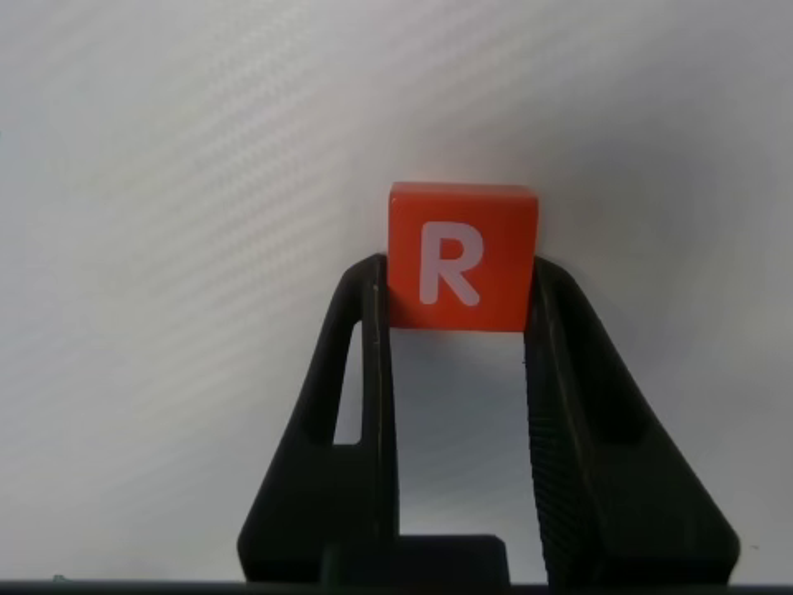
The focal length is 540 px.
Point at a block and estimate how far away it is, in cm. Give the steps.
Pixel: (461, 233)
Edges: (389, 255), (533, 259)
Apparent size = sqrt((533 - 389)^2 + (259 - 255)^2) = 144 px
Actual size ≈ 2.9 cm
Depth = focal length * actual size / apparent size = 540 * 2.9 / 144 = 10.9 cm
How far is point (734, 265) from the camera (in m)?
0.121
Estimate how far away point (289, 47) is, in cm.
10.9
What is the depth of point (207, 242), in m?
0.124
